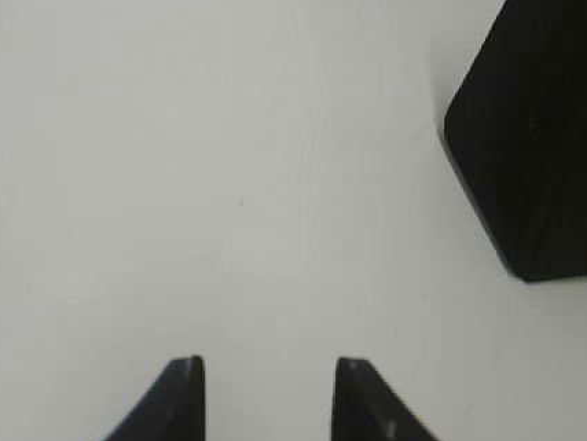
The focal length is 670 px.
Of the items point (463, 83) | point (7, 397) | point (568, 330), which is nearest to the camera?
point (7, 397)

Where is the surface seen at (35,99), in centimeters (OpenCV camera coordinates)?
(-20.3, -9.5, 52.4)

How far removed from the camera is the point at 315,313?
41.2 cm

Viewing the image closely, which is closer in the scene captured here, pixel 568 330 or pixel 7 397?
pixel 7 397

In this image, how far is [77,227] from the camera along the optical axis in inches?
17.39

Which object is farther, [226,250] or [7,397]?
[226,250]

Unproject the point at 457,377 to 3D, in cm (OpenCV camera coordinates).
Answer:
(9.3, 8.9, 39.1)

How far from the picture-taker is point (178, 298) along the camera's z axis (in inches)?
16.17

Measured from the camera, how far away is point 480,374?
15.50 inches

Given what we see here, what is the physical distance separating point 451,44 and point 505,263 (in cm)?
24.5

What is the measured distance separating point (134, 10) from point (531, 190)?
39.3 cm

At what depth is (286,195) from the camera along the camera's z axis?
1.561ft

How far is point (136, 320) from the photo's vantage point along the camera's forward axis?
0.40 meters

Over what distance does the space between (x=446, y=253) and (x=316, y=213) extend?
0.09m

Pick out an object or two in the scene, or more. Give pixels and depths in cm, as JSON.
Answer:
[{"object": "bag", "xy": [584, 127], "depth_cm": 38.1}]

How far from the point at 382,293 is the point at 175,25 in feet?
1.07

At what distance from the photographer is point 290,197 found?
0.47 meters

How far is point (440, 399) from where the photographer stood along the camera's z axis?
1.251ft
